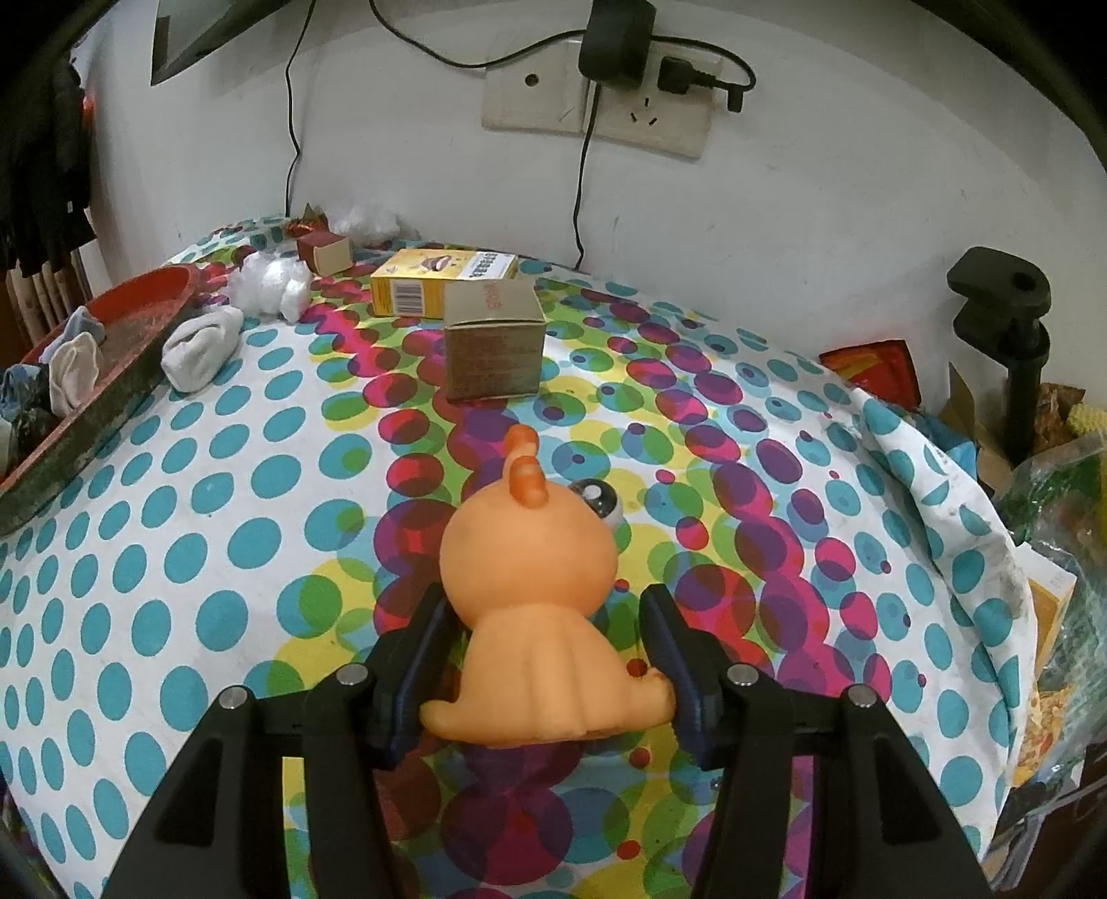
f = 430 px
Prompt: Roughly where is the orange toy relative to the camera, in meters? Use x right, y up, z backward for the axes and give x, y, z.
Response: [-0.004, -0.017, -0.091]

